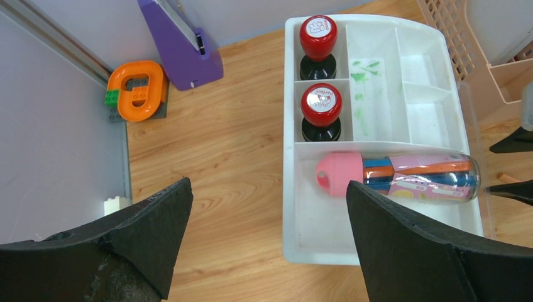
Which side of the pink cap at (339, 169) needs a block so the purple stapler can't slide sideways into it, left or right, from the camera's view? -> left
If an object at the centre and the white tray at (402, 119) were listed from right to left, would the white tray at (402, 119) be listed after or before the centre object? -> before
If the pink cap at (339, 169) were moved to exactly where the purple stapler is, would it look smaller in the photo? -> yes
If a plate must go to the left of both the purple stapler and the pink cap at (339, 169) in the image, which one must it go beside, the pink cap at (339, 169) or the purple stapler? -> the purple stapler
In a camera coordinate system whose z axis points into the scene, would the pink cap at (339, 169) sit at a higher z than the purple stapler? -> no
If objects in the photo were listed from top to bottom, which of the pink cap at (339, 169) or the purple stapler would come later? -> the pink cap
